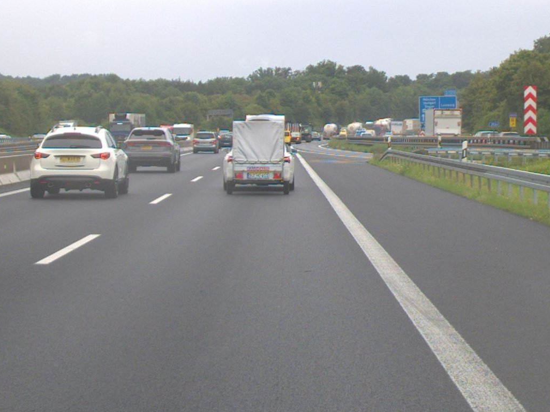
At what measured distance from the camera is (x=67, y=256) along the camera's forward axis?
72.0ft

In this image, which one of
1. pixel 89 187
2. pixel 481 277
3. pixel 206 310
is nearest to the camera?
pixel 206 310

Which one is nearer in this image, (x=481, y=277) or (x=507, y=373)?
(x=507, y=373)

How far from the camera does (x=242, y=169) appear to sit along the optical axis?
44.6 metres

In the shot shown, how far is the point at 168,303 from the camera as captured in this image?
1632 centimetres

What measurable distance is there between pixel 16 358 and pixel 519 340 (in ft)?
12.3

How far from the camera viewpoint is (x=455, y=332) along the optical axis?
14.0 meters

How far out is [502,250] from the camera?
23.8 metres

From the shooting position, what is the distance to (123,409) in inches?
400

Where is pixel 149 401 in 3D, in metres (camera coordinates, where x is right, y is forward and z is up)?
(-0.72, 10.48, -1.11)

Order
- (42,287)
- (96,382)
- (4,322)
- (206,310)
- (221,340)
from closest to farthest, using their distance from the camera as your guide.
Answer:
1. (96,382)
2. (221,340)
3. (4,322)
4. (206,310)
5. (42,287)

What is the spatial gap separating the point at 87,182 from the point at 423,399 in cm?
3055

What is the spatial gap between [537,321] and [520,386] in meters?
4.03

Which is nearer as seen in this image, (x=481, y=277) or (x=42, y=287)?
(x=42, y=287)

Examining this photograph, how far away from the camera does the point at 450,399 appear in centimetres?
1029

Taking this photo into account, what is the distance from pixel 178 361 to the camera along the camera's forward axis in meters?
12.0

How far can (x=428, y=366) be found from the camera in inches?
470

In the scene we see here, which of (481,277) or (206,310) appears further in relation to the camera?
(481,277)

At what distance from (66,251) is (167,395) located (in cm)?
1265

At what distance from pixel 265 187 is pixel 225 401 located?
34.2 metres

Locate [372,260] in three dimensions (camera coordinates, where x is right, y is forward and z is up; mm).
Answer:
(1143, 21576, -643)

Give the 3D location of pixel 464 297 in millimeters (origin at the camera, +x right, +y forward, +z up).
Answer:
(1761, 17039, -848)

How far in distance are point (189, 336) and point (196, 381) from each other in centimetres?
249
